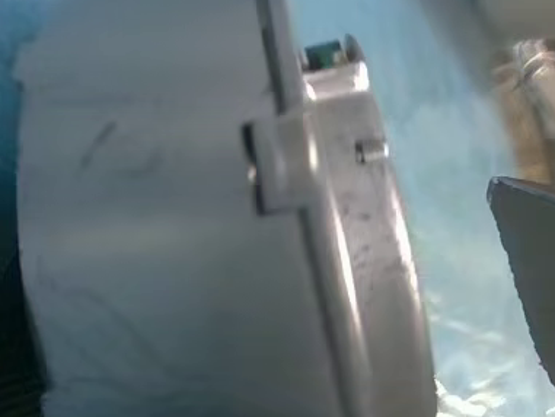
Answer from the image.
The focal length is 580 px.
The real-world distance between the point at (139, 82) and the point at (391, 305) is approximately 4 centimeters.
The point at (391, 305) appears at a camera distance of 7 centimeters.
From the lens, the point at (12, 411) is about 7 centimeters away.
As the crow flies, the point at (254, 121) to the point at (54, 98) is 2 centimeters.
The distance from the camera to the point at (54, 98) is 6 centimeters.
The point at (139, 82) is at a depth of 6 centimeters.
